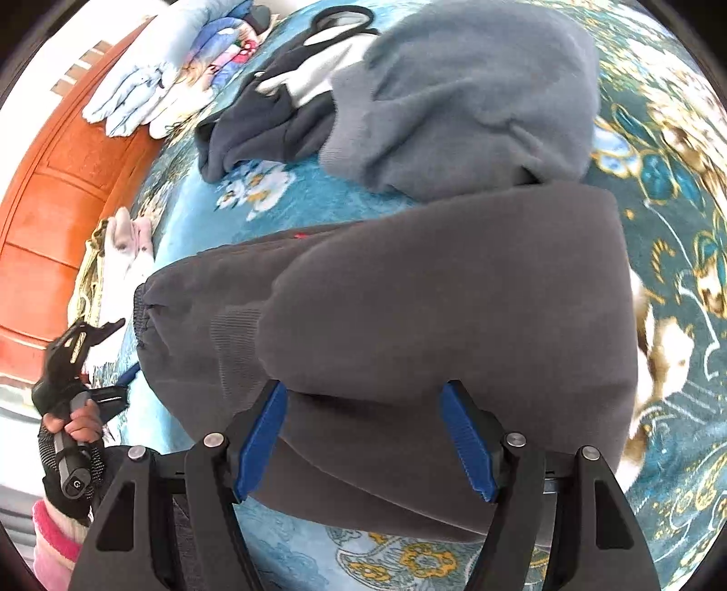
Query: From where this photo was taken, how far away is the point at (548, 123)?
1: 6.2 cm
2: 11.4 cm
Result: 2
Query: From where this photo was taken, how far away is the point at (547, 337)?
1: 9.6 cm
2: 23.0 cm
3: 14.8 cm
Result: 1
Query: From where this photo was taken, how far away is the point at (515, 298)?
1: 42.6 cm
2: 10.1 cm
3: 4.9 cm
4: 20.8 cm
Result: 2
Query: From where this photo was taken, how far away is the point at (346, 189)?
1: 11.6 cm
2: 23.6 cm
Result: 2
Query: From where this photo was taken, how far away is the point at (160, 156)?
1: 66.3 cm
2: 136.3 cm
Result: 1
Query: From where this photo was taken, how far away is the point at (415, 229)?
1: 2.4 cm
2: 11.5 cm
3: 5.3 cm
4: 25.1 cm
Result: 2
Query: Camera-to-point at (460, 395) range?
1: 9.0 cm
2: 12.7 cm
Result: 1
